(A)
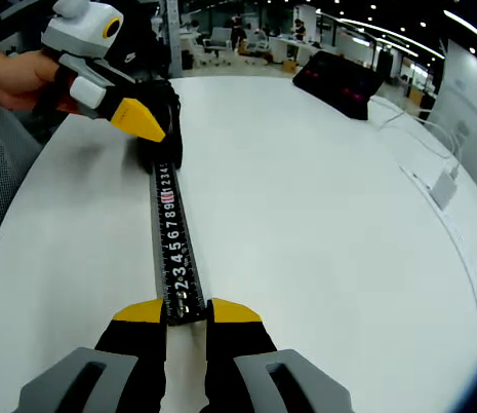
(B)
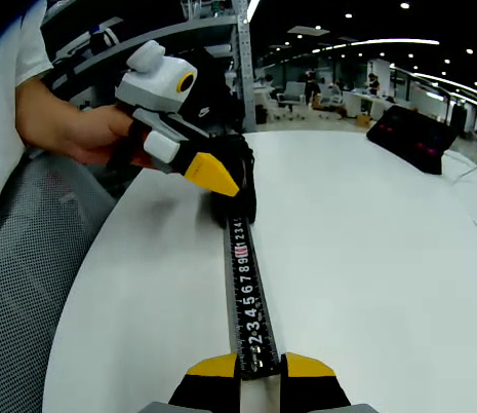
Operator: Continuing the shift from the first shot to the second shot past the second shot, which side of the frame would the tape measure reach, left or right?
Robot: right
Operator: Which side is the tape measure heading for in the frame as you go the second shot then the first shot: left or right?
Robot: left
